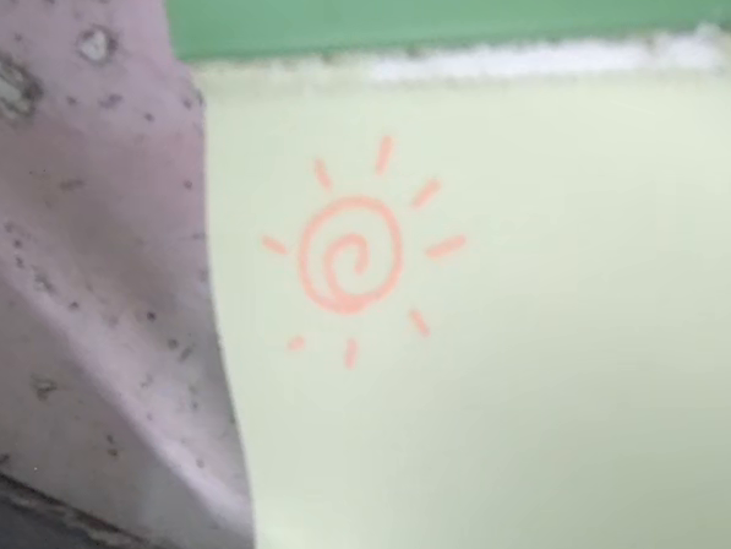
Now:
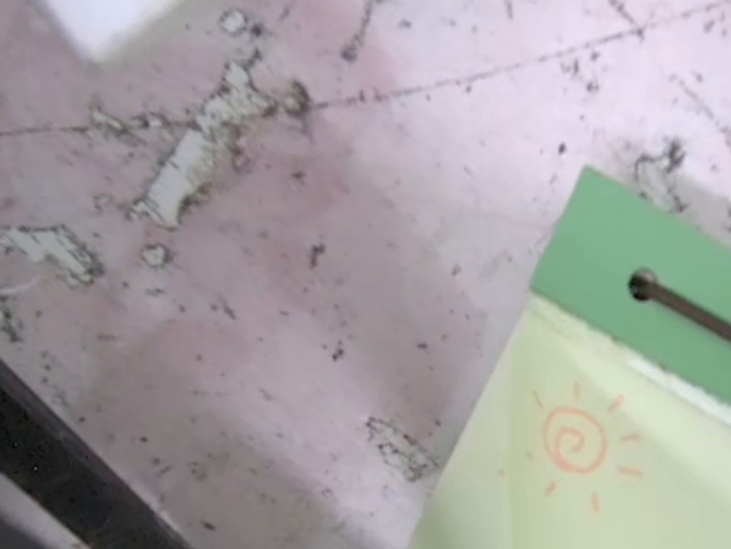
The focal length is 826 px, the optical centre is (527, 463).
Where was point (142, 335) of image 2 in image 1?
[112, 169]
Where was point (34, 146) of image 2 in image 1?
out of view
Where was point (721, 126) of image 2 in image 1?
out of view
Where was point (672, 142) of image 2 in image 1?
out of view
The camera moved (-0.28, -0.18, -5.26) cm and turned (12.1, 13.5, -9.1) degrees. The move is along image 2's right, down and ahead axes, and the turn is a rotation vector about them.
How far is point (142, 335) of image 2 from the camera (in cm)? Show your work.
Match in image 1: (112, 169)
Lens distortion: small, but non-square pixels can throw off triangulation
Depth ≈ 15.0 cm
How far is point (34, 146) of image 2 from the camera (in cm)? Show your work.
Match in image 1: out of view, so can't triangulate
Depth ≈ 14.9 cm
